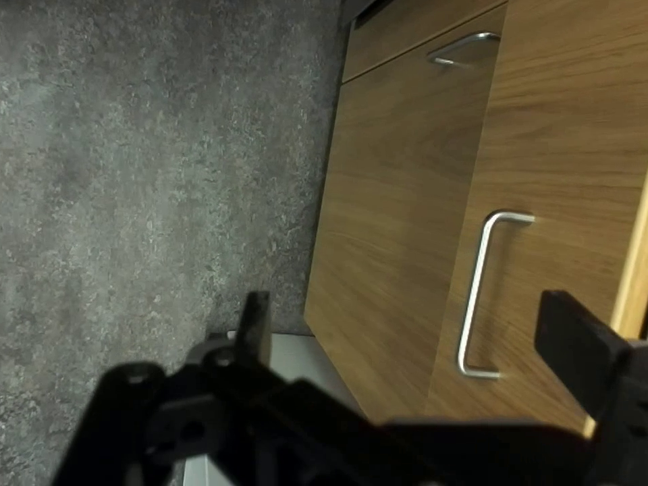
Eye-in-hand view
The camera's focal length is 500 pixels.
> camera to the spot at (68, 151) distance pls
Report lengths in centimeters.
about 93.9 cm
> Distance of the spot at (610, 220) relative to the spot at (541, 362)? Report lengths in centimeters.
about 8.9 cm
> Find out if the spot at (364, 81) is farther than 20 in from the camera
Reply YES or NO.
YES
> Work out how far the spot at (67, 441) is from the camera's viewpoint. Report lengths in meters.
about 1.017 m
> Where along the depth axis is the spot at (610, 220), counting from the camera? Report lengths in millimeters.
about 252 mm
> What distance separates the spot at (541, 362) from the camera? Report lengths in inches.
about 11.3 in
